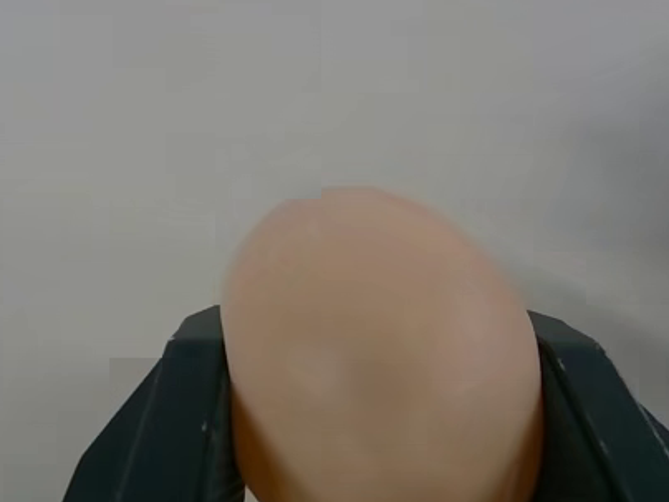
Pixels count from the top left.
Camera distance of the egg located at 378,373?
about 0.067 m

So how far away from us is the surface at 442,236 in this picture?
about 0.081 m

For this image, determine the depth of the surface at 596,365.
about 0.073 m

How far away does the surface at 174,347 sit from the point where this was shot?
about 0.074 m

Quick one: depth of the surface at 408,327?
about 0.069 m

